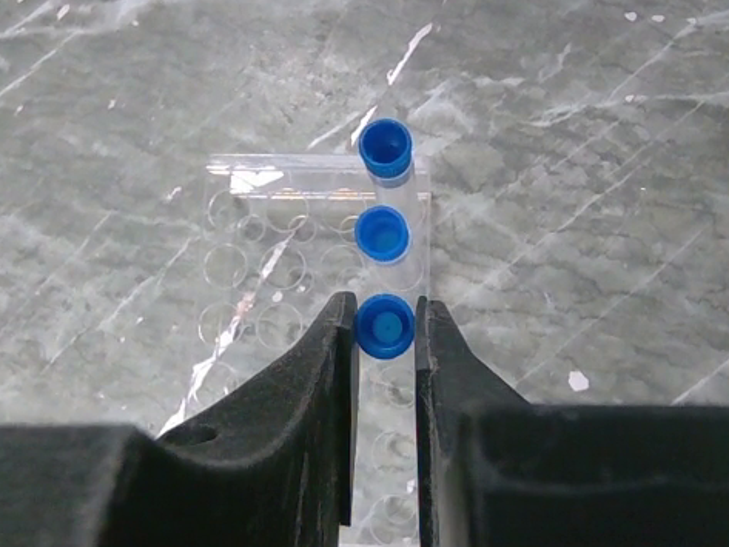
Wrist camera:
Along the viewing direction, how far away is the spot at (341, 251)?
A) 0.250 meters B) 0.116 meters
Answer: A) 0.250 meters
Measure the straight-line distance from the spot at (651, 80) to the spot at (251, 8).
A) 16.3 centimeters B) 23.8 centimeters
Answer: A) 16.3 centimeters
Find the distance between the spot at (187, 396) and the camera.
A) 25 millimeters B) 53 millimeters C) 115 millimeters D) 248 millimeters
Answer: D) 248 millimeters
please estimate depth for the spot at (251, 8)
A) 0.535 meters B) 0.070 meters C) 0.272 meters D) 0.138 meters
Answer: C) 0.272 meters
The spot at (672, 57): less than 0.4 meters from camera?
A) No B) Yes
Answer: B) Yes
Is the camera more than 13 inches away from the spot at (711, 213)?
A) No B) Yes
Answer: A) No
